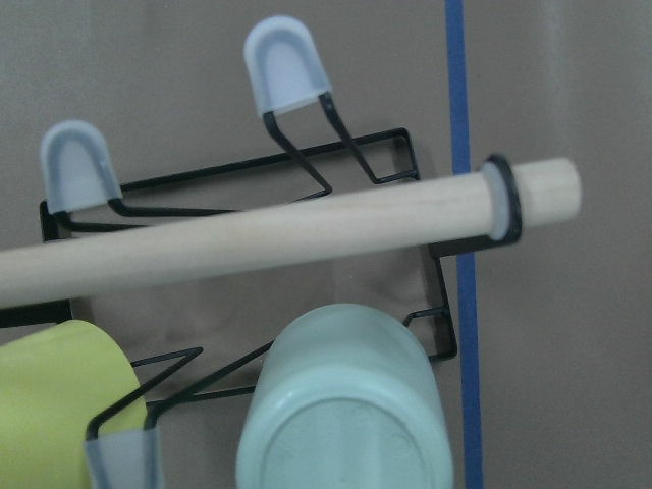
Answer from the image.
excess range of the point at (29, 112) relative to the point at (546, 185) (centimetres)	20.9
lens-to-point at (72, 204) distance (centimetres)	13.2
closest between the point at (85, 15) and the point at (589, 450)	point at (589, 450)
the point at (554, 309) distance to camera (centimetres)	26.7
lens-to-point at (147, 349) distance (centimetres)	29.0
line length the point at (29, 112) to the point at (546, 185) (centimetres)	32.6
